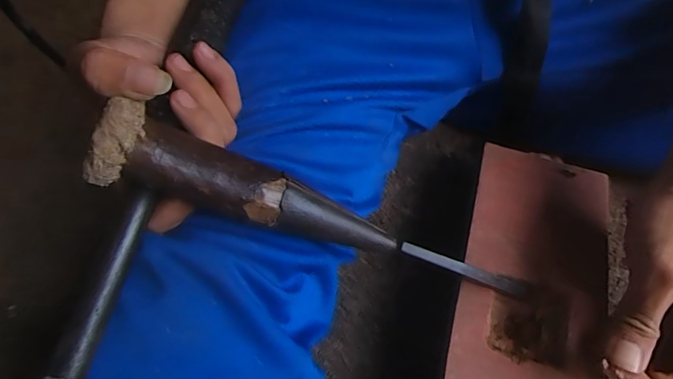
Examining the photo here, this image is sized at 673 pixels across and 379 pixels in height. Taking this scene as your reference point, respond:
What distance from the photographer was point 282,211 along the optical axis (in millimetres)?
227

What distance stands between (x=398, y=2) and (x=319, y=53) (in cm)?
6.7

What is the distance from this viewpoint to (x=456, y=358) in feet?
0.87

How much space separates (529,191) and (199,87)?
243 mm

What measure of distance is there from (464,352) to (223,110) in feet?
0.68

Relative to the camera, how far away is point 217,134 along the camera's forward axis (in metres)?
0.24

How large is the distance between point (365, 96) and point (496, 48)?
101 millimetres

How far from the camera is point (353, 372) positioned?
319mm

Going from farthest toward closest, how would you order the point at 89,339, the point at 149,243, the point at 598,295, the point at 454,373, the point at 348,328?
the point at 348,328, the point at 598,295, the point at 454,373, the point at 149,243, the point at 89,339

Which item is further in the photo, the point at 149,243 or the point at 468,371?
the point at 468,371

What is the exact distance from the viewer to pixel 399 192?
0.39 meters

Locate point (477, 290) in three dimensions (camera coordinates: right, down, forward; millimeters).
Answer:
(93, 66, 287)

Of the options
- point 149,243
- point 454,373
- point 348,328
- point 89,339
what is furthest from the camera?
point 348,328

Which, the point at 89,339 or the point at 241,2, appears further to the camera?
the point at 241,2

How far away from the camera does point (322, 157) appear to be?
0.28 metres

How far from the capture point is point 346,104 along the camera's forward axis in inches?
11.71

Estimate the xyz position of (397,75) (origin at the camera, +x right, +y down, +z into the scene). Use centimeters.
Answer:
(4.3, -8.1, 30.8)

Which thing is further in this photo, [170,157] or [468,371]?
[468,371]

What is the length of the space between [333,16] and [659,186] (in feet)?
0.76

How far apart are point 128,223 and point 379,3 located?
8.58 inches

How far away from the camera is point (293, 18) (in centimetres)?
30.6

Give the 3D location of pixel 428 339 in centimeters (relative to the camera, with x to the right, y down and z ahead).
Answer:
(6.8, 11.2, 32.4)

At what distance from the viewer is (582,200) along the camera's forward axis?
0.32 meters
